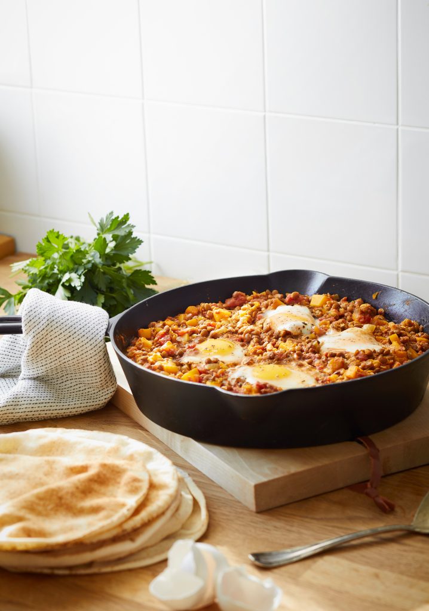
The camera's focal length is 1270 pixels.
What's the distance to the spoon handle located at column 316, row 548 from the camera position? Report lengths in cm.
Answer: About 106 cm
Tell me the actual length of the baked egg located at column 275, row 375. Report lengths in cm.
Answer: About 8 cm
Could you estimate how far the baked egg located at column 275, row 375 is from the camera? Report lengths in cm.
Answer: About 119 cm
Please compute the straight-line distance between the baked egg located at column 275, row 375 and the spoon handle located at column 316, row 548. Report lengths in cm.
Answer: About 19 cm
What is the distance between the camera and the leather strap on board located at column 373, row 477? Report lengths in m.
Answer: About 1.13 m
